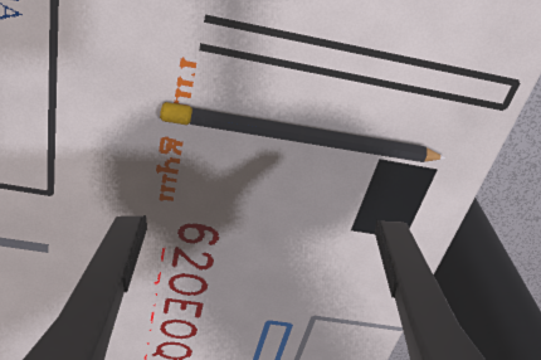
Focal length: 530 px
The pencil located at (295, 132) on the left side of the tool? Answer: no
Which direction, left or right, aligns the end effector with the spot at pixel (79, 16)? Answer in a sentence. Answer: To line up with the spot at pixel (79, 16), the gripper must shift left.
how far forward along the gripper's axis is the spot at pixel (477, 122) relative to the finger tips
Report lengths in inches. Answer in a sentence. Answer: The approach depth from the fingertips to the spot at pixel (477, 122) is about 2.7 inches.
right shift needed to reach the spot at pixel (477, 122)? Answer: yes
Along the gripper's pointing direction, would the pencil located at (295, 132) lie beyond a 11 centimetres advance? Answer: no
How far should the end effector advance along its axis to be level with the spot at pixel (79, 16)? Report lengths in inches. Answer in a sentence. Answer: In the gripper's forward direction, the gap from the tips to the spot at pixel (79, 16) measures 2.5 inches.
